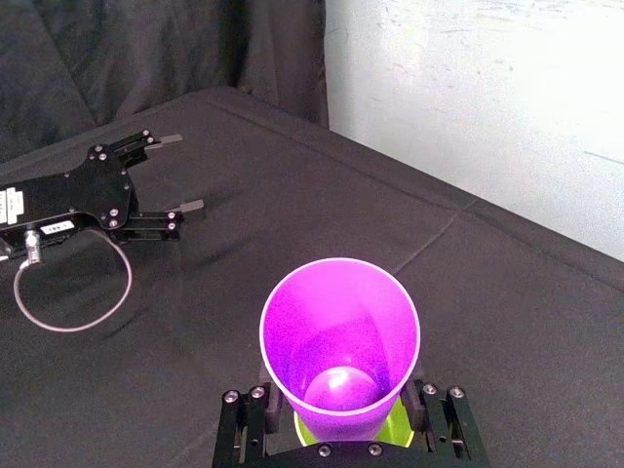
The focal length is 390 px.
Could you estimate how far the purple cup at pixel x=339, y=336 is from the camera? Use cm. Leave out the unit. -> 18.9
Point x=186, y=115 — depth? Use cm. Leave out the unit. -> 68.9
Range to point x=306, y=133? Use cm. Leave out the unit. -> 60.3
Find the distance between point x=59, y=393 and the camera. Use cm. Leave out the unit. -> 31.2
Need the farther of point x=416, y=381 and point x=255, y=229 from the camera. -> point x=255, y=229
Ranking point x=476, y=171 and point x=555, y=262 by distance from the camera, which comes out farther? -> point x=476, y=171
